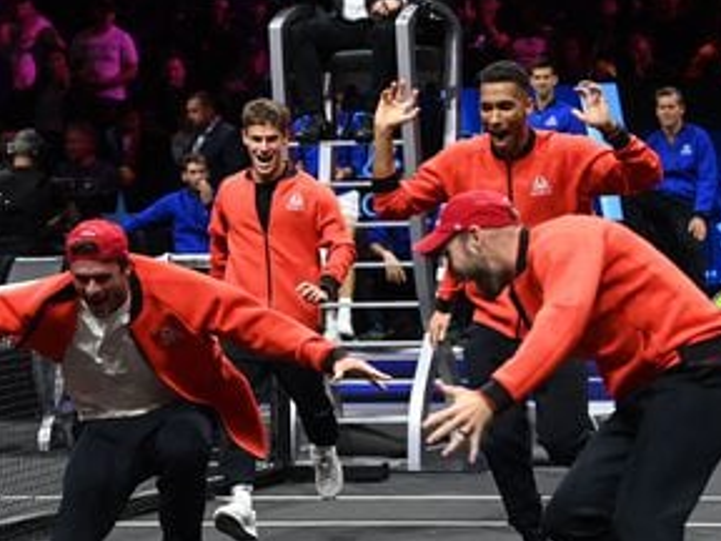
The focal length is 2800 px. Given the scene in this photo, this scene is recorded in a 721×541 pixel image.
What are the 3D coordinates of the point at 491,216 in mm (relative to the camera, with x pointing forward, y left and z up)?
(8366, -393, 161)

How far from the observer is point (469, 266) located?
8.41 m

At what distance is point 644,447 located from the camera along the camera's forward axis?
8.61 meters

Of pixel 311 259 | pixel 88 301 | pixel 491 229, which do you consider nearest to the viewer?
pixel 491 229

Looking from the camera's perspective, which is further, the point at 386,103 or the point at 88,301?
the point at 386,103

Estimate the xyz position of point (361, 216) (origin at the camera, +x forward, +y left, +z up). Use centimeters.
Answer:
(1859, -1, 36)

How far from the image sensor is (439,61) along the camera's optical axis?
18378 millimetres

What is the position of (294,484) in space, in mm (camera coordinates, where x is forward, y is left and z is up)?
(16819, 399, -1287)

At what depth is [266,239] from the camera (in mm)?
14709

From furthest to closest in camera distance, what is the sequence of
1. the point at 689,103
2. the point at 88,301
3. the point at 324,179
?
the point at 689,103 > the point at 324,179 > the point at 88,301

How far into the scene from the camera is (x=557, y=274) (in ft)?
27.2

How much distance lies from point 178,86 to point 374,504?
9.07 m

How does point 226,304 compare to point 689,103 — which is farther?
point 689,103

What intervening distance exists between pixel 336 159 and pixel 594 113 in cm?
740

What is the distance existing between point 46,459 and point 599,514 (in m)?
10.1

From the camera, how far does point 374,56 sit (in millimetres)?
17686

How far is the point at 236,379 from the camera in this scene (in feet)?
35.4

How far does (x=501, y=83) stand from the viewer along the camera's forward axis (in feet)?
39.0

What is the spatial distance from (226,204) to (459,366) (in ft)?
12.6

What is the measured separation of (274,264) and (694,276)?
703 centimetres

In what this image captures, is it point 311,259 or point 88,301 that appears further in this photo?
point 311,259

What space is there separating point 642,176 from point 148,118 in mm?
12266

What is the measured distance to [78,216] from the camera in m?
21.7
